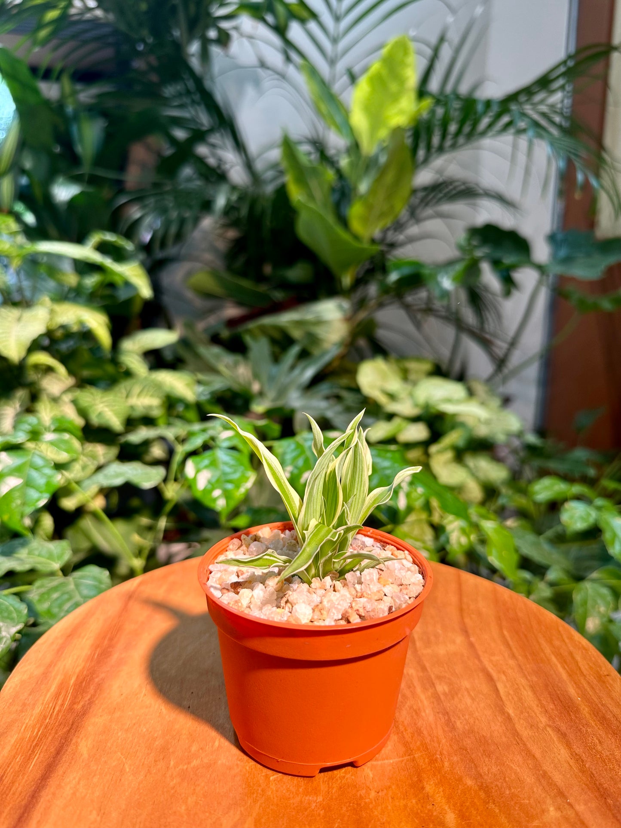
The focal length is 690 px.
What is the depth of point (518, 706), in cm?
33.4
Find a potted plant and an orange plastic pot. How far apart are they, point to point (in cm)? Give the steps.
Potted plant: pixel (316, 612), depth ~ 29.5 cm
Orange plastic pot: pixel (313, 677), depth ~ 28.4 cm
Offset in the image plane ~ 2.4 cm
Depth offset = 29.5 - 28.4 = 1.1 cm
Straight-line distance = sqrt(offset in the image plane**2 + depth offset**2) = sqrt(2.4**2 + 1.1**2) = 2.6 cm
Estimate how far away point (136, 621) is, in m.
0.399
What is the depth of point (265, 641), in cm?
28.0
